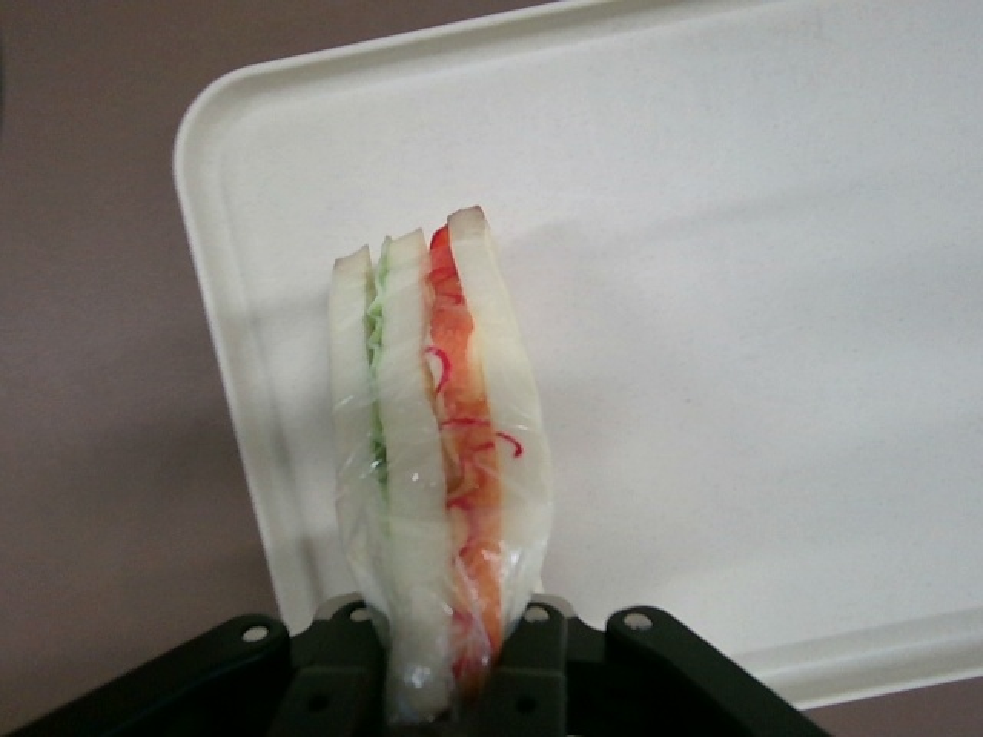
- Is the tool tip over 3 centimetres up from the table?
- Yes
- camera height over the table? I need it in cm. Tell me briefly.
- The camera is at 22.3 centimetres.
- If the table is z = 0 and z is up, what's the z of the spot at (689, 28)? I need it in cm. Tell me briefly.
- Its height is 0.0 centimetres.
